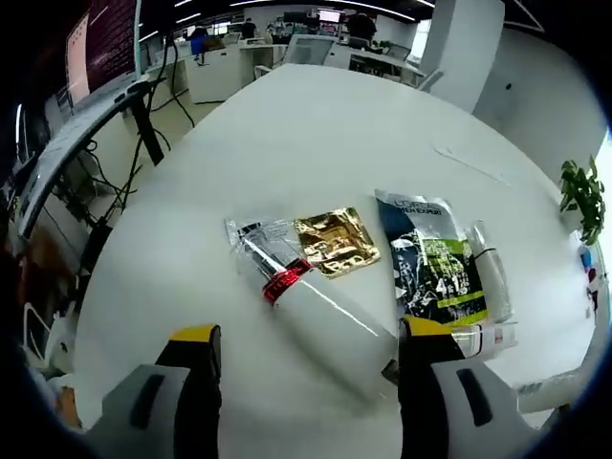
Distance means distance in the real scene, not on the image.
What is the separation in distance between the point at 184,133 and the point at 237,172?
6.570ft

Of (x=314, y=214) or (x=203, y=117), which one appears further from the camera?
(x=203, y=117)

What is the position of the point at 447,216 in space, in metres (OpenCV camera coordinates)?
(0.165, -0.015, 0.203)

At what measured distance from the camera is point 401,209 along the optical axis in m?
0.202

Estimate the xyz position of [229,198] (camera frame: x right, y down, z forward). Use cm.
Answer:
(-8.7, -3.3, 20.4)

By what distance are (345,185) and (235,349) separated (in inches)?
7.76

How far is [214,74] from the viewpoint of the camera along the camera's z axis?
161.8 centimetres

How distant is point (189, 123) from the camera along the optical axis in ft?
5.536

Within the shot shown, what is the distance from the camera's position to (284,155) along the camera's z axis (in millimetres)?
251

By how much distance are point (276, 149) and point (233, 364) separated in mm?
251

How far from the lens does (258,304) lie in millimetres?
147

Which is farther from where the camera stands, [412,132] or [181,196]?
[412,132]

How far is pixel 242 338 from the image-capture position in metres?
0.131

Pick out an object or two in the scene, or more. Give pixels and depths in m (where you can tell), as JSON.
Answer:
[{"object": "white table", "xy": [315, 143], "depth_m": 0.270}, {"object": "gold sachet", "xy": [335, 241], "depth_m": 0.181}, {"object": "potted plant", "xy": [579, 196]}, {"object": "dark printed packet", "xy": [432, 267], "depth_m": 0.167}, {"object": "slim white tube", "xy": [491, 279]}, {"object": "computer monitor", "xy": [97, 57]}]

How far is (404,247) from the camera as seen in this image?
7.00 inches

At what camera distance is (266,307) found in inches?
5.75

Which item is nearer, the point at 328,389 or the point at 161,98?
the point at 328,389

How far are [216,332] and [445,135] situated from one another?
54.2 centimetres
